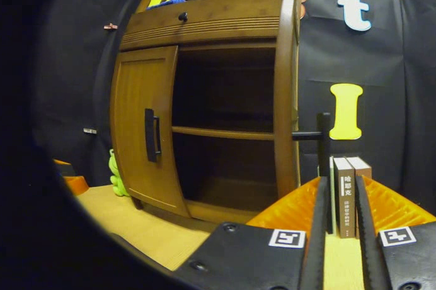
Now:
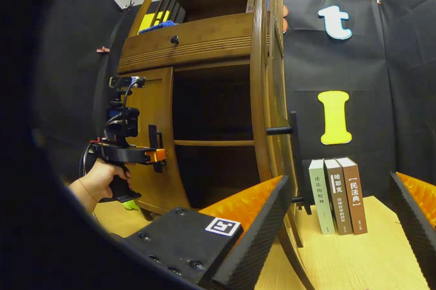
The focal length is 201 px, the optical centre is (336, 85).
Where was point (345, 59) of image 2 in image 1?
[362, 52]
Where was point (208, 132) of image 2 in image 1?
[210, 118]
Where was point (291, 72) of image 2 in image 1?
[305, 60]
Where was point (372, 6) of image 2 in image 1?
[393, 0]
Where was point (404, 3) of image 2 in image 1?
[427, 0]
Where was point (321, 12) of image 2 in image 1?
[340, 1]
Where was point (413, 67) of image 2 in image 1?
[431, 67]
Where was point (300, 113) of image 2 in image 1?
[313, 106]
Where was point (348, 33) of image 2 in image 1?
[367, 25]
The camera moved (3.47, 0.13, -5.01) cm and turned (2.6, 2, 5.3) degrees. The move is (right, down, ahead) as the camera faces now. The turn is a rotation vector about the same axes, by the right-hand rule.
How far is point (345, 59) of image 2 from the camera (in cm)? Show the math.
Same point in image 1: (362, 52)
Lens distortion: too large to triangulate
Estimated depth ~ 120.4 cm
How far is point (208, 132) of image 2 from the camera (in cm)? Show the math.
Same point in image 1: (210, 118)
Lens distortion: too large to triangulate
Estimated depth ~ 69.4 cm
